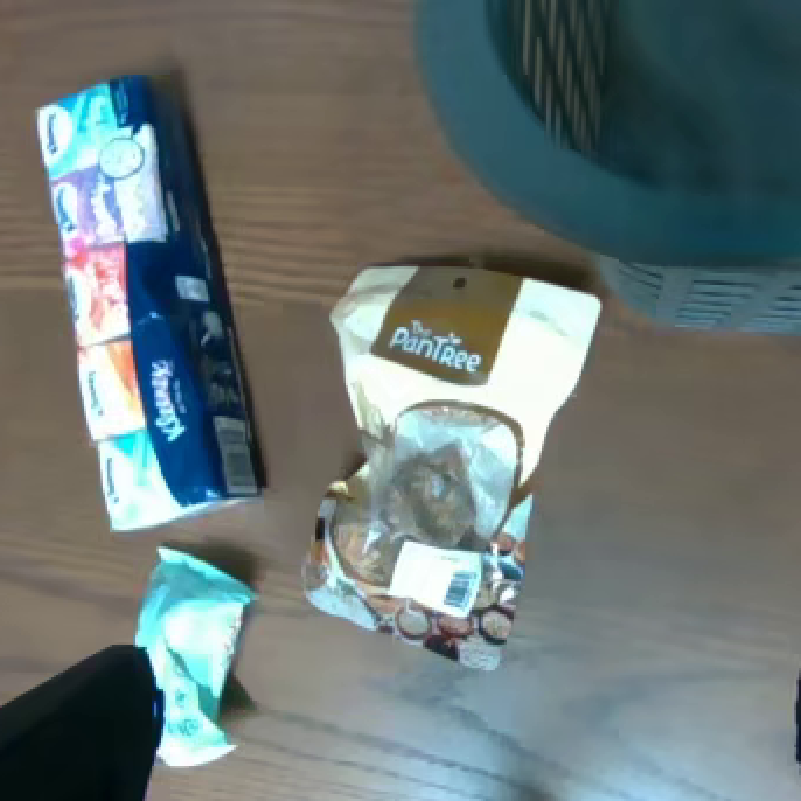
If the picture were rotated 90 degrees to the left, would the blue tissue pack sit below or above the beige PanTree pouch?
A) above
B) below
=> B
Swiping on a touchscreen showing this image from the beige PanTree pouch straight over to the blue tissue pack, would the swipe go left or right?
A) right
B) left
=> B
